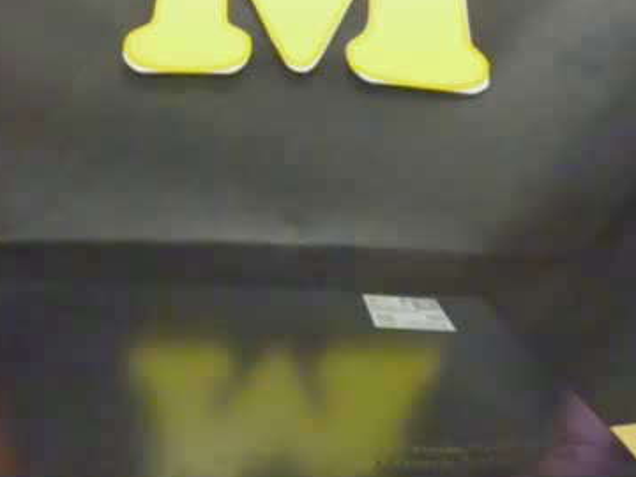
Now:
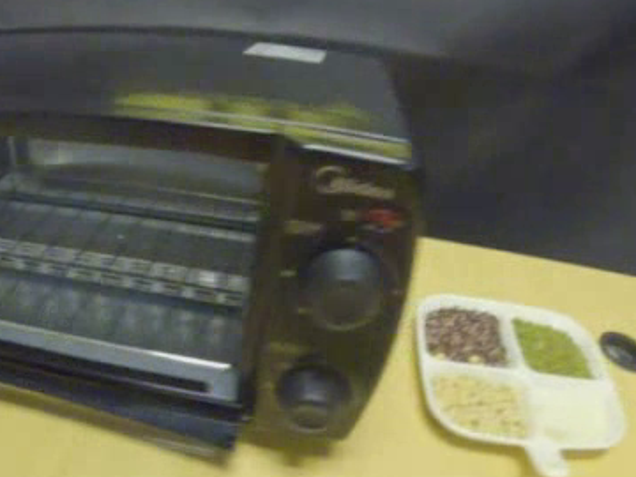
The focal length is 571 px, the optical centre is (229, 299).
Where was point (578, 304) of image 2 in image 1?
hidden
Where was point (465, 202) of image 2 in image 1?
hidden
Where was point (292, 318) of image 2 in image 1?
out of view
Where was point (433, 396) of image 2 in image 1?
out of view
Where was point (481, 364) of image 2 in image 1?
out of view
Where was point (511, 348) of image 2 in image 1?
out of view
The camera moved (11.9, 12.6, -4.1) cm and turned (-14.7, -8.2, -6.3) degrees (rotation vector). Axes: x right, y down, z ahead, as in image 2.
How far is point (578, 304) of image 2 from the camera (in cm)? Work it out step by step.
Match in image 1: hidden, so can't triangulate
Depth by eye ≈ 44.9 cm
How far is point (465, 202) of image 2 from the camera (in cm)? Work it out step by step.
Match in image 1: hidden, so can't triangulate
Depth by eye ≈ 59.9 cm
